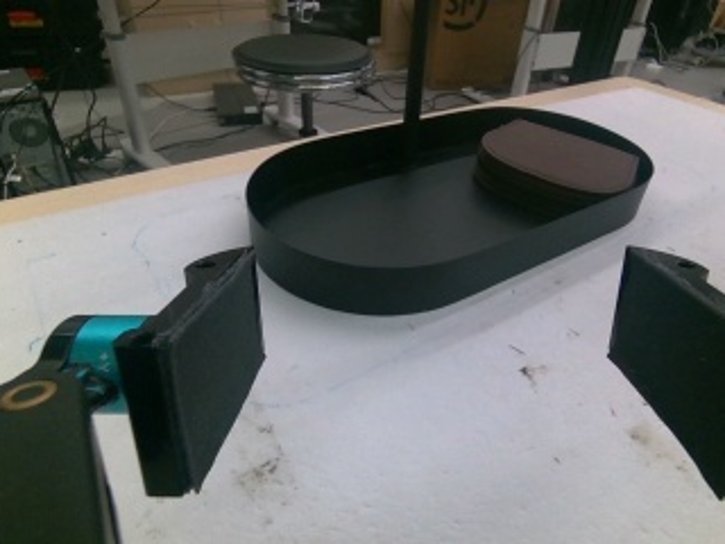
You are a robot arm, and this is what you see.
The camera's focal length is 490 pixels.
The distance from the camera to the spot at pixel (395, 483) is 17.6 cm.
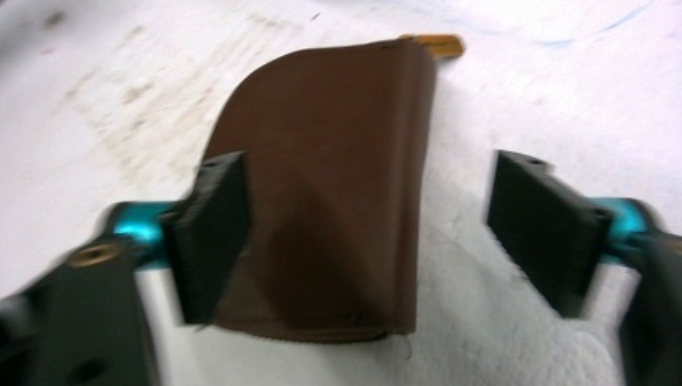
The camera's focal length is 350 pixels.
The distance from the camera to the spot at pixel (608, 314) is 9.2 cm.
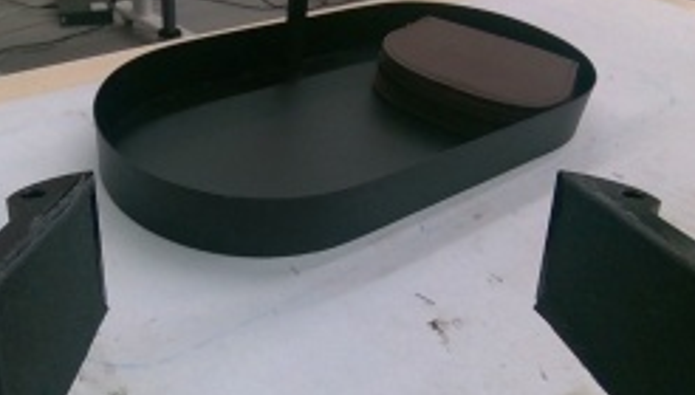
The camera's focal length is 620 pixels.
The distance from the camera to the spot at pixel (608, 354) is 9.7 cm.
